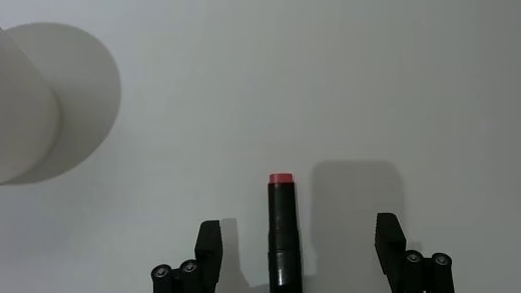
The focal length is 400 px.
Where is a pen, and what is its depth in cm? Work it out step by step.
Pixel: (284, 235)
Opposite edges: (269, 244), (300, 242)
Span in pixels = √((300 - 269)² + (244 - 242)²) = 31 px
Physical span ≈ 1.5 cm
Distance = focal length · physical span / span in pixels = 400 · 1.5 / 31 = 19.4 cm
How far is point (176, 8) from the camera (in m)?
0.244
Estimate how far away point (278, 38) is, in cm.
24.5
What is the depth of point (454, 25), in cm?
26.2
